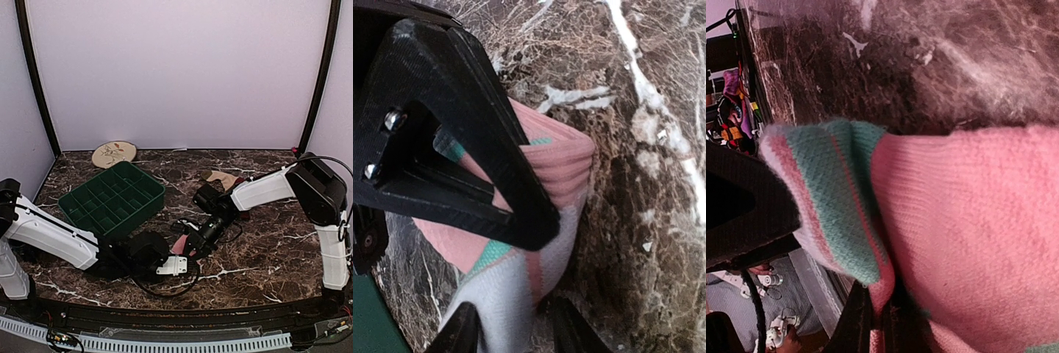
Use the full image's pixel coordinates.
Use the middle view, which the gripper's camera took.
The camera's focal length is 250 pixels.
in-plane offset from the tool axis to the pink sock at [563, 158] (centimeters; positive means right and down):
1, -6
